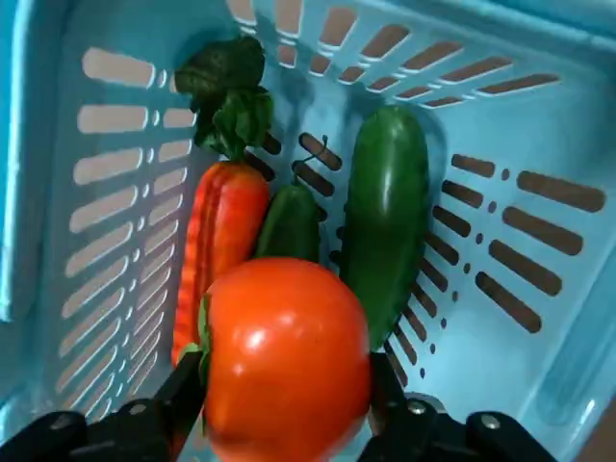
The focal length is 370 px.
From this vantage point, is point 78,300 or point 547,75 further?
point 78,300

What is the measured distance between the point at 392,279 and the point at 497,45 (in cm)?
14.6

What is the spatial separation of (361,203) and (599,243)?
0.121 metres

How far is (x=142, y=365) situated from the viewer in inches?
9.26

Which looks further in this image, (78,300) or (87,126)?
(78,300)

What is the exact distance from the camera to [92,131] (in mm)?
119

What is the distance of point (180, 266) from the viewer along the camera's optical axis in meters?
0.254

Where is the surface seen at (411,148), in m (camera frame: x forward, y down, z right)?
(0.211, -0.048, 0.058)

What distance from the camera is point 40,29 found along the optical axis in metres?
0.086

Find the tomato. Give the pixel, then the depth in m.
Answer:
(285, 337), 0.116 m

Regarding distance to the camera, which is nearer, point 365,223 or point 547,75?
point 547,75

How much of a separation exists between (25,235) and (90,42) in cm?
5.6

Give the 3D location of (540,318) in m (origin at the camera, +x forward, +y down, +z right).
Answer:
(0.143, 0.033, 0.090)

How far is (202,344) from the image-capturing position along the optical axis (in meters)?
0.129

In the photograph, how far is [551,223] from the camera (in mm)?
147

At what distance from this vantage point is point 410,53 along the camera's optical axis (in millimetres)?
134

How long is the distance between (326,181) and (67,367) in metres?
0.171

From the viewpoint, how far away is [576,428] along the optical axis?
12.9cm
